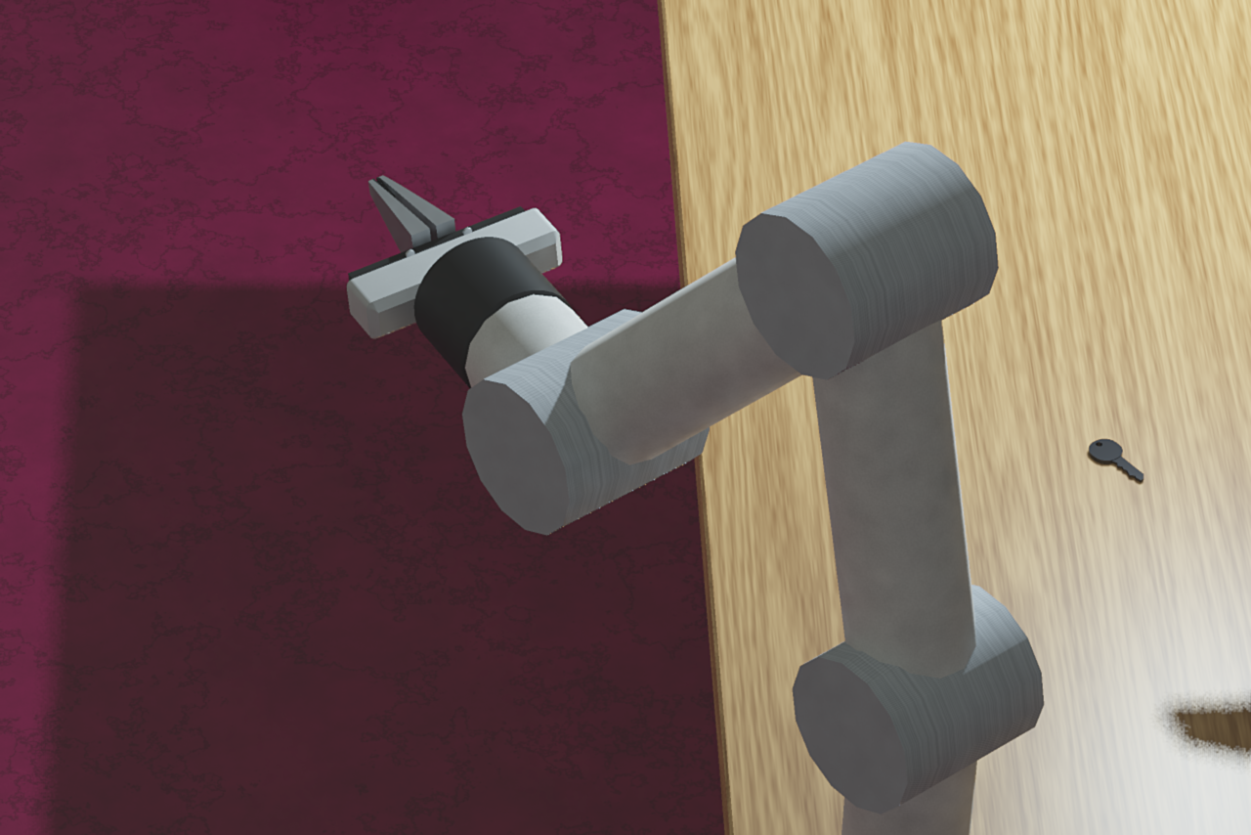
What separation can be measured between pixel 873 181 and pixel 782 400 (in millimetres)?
625

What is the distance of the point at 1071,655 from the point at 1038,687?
32.4cm

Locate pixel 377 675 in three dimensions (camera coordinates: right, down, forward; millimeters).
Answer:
(-185, 193, 4018)

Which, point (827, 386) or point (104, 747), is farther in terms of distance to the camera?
point (104, 747)

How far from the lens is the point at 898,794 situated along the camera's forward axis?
2.630m

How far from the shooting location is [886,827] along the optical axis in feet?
8.807

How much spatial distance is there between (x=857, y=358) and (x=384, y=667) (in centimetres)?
155.0

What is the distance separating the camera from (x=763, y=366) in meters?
2.584

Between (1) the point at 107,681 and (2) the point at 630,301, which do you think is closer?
(1) the point at 107,681

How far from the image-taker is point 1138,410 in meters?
3.148

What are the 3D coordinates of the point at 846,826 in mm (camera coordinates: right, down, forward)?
(112, 207, 2713)

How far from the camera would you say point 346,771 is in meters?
3.936

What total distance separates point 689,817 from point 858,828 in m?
1.216

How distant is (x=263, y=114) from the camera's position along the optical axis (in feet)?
14.946

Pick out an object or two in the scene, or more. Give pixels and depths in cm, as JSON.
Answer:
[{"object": "key", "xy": [1112, 456], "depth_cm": 311.1}]

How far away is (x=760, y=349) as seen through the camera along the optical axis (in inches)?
101.40

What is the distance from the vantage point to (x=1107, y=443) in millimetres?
3119

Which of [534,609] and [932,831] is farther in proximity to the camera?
[534,609]
